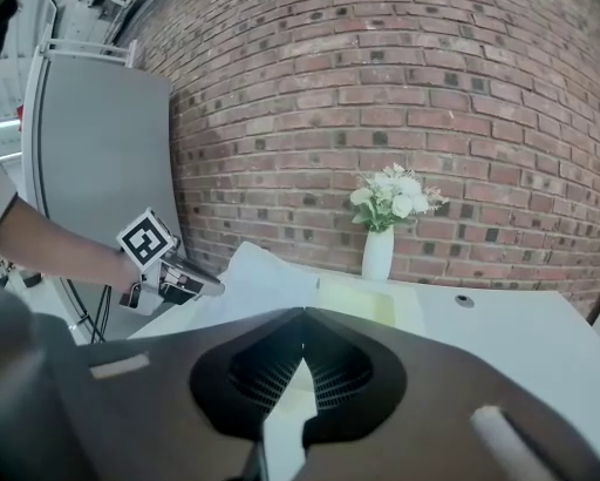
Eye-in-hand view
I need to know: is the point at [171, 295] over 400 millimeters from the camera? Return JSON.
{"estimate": false}
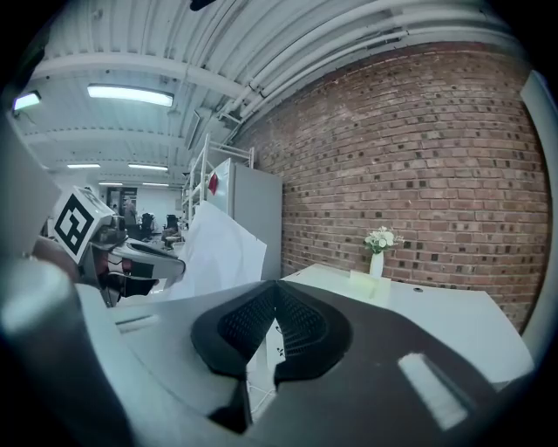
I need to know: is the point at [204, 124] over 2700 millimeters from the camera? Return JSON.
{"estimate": false}
